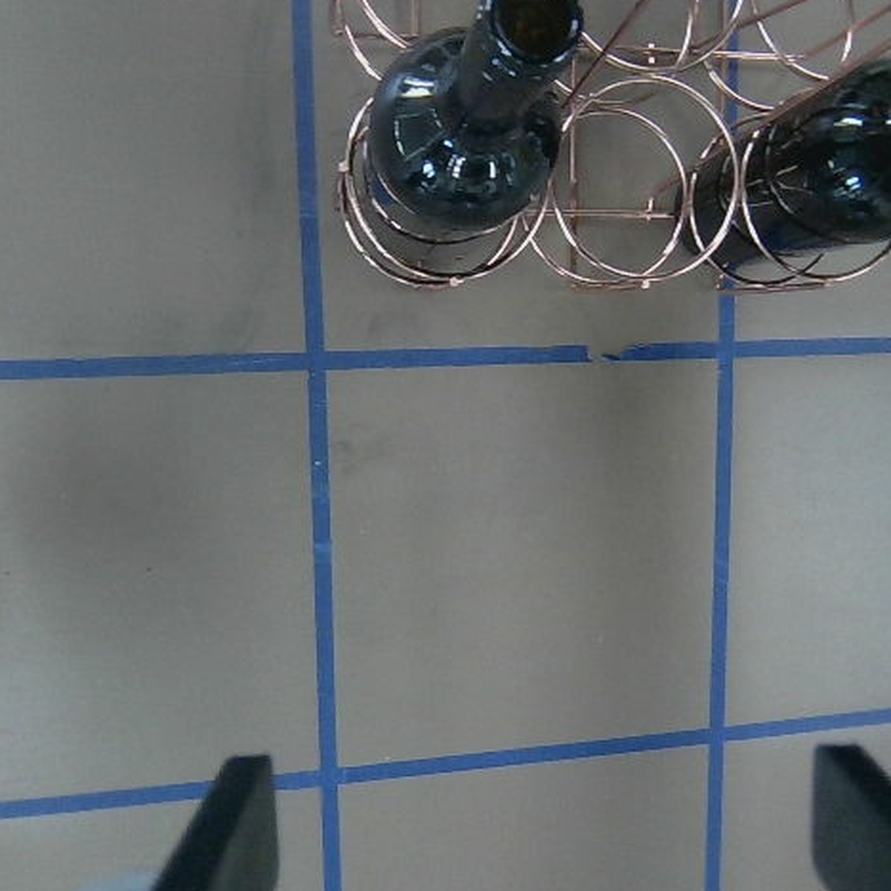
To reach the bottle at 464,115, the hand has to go left.
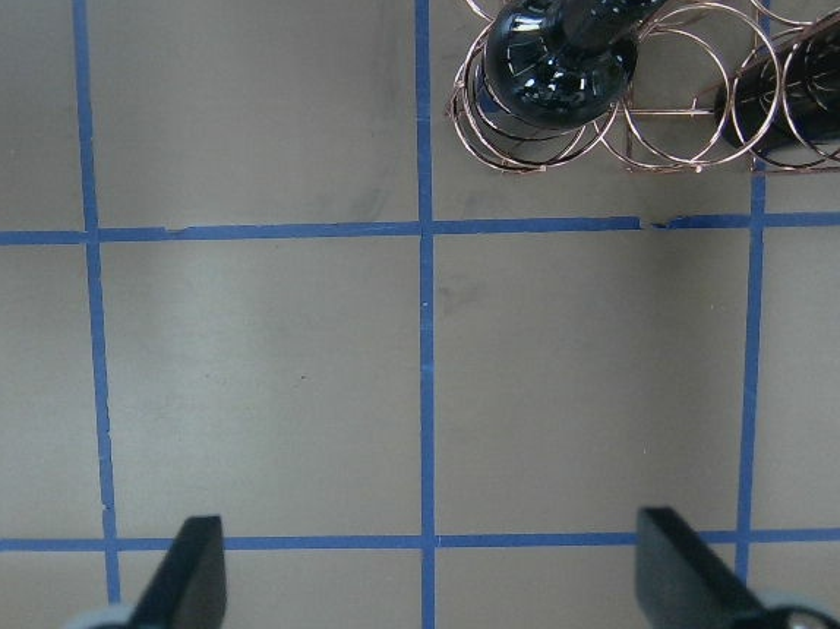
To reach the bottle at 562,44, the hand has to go right.
